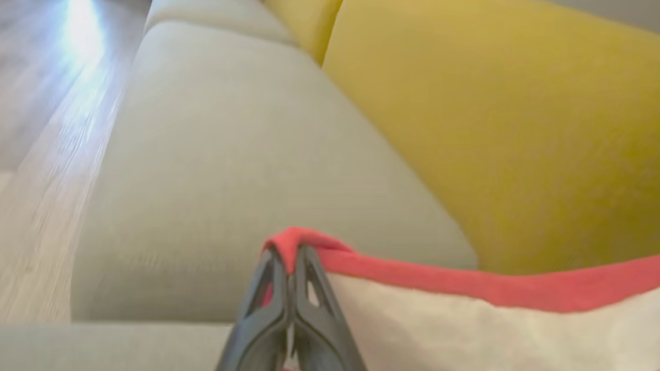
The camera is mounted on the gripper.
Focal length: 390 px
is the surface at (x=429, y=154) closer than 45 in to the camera yes
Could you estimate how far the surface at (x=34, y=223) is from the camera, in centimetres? about 78.4 cm
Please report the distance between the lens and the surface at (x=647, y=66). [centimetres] about 52.5 cm
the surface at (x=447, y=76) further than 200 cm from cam no
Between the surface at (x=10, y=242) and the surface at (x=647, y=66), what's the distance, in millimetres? about 1116 mm
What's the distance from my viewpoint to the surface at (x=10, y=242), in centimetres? about 72.2 cm
